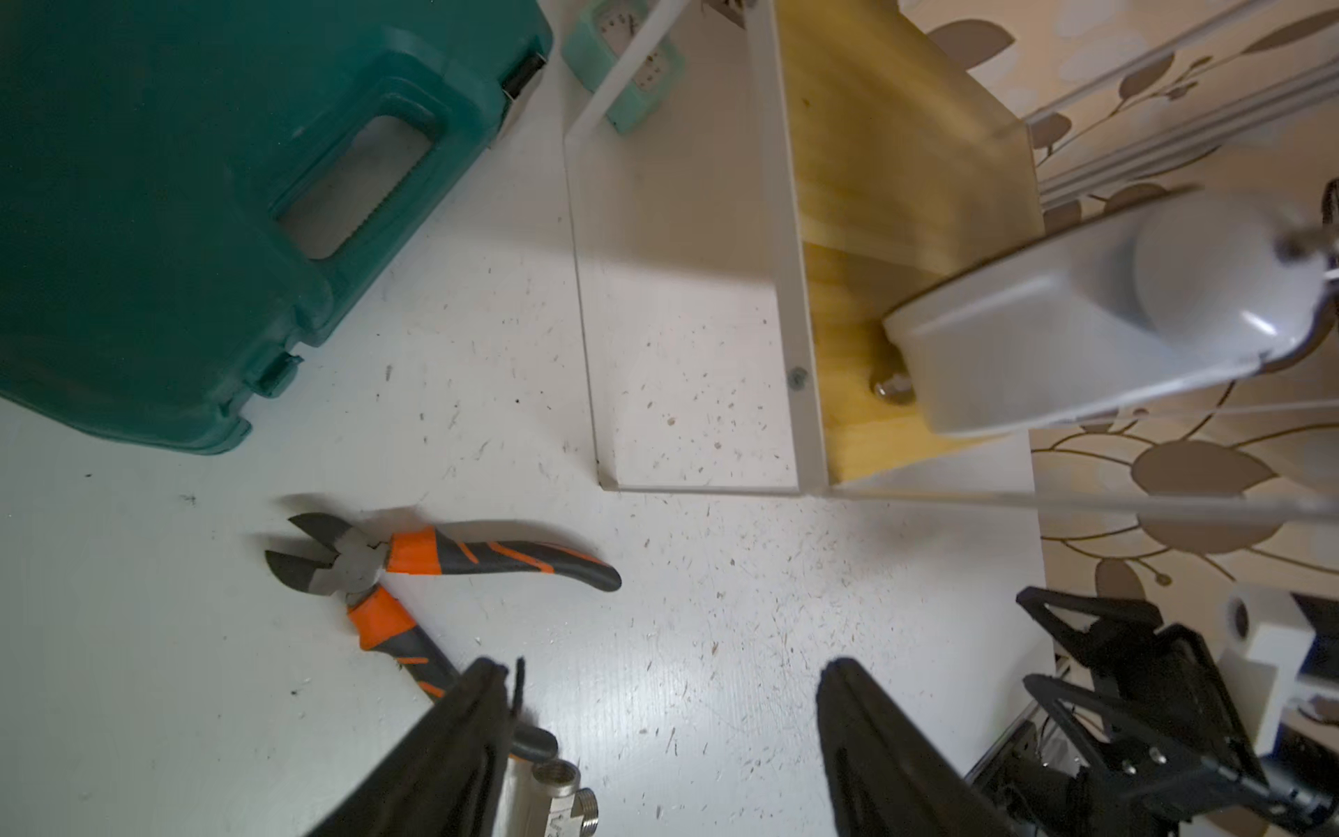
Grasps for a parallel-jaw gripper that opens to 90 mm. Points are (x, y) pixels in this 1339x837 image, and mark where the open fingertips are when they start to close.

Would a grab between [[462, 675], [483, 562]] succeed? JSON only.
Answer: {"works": false, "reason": "finger_hits_object"}

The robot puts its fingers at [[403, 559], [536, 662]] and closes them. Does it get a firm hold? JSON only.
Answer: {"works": false, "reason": "finger_hits_object"}

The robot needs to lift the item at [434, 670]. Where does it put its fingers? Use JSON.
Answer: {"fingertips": [[418, 714], [510, 519]]}

